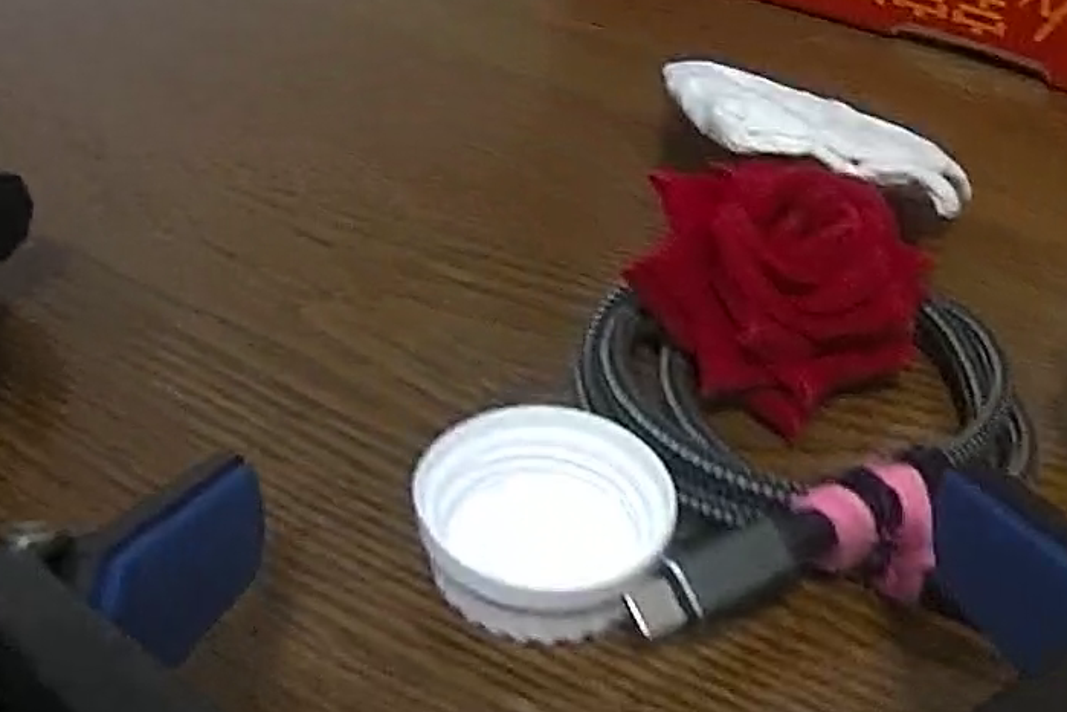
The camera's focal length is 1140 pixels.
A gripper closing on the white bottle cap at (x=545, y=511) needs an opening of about 40 mm.
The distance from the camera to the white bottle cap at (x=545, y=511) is 173 mm.
